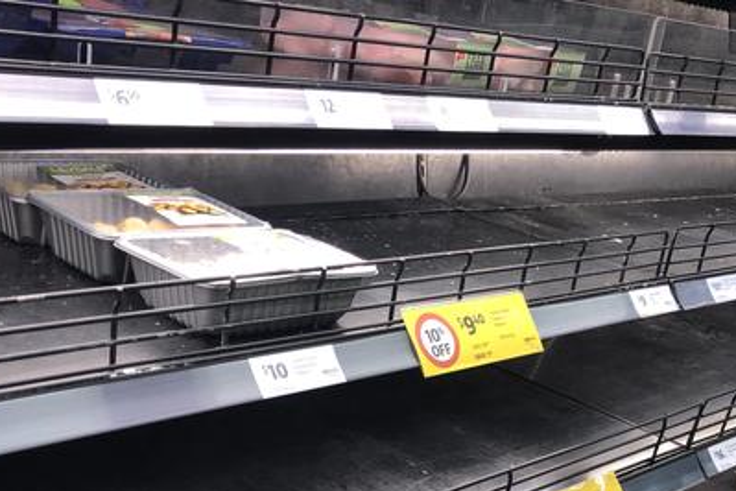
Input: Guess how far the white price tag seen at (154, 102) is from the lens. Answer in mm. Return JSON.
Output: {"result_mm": 1050}
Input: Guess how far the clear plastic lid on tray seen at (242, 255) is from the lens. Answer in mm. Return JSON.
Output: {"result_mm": 1141}
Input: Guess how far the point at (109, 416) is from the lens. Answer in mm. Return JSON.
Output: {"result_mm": 975}
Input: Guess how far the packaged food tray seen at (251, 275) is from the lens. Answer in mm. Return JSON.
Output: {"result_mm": 1047}
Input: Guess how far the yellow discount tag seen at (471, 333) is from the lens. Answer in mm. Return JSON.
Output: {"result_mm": 1210}
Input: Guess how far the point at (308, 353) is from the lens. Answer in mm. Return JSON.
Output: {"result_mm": 1091}
